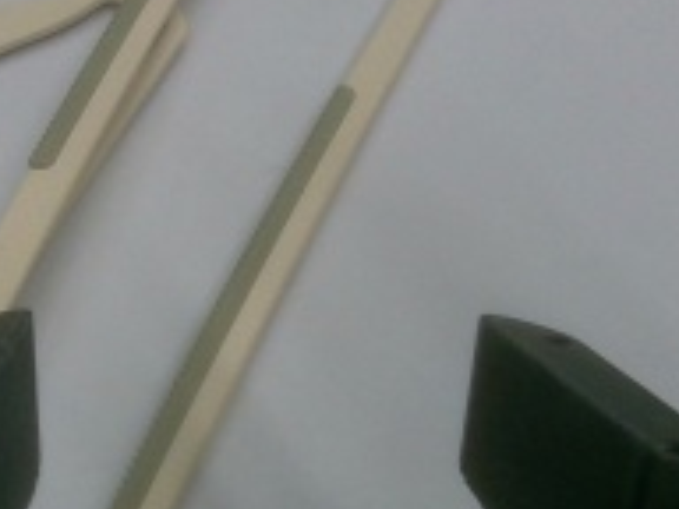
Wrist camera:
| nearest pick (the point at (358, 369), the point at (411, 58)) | The point at (358, 369) |
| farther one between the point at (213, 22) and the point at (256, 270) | The point at (213, 22) |
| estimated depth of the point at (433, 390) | 18.6 cm |
